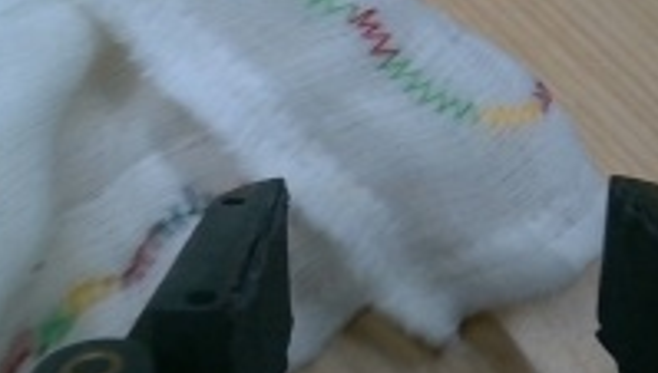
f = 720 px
1. What depth would a depth sensor at the camera report for the spot at <329, 61>? In m, please. Number only.
0.107
2. Find the distance between the spot at <474, 348> and the spot at <147, 219>. In m, please. Number only.
0.057
3. Tell me: the spot at <474, 348> or the spot at <38, 103>, which is nearer the camera?
spot at <38, 103>
4. Which sits further from the lens, the spot at <342, 229> or the spot at <576, 348>?
spot at <576, 348>
5. need distance the spot at <342, 229> to the spot at <38, 103>
In m, please. Number only.
0.043
6. How far from the camera would you say the spot at <147, 219> is? In m, please. Number only.
0.100
